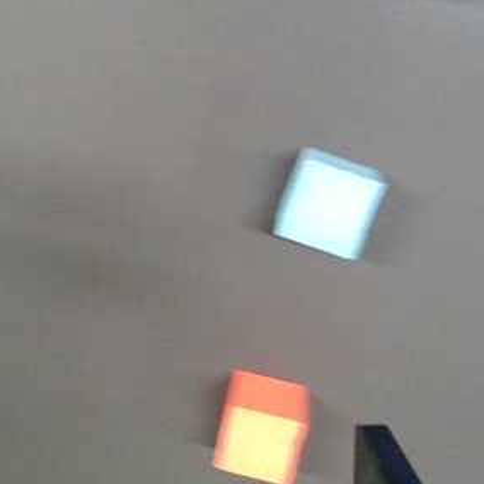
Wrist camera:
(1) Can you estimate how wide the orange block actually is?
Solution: 6.7 cm.
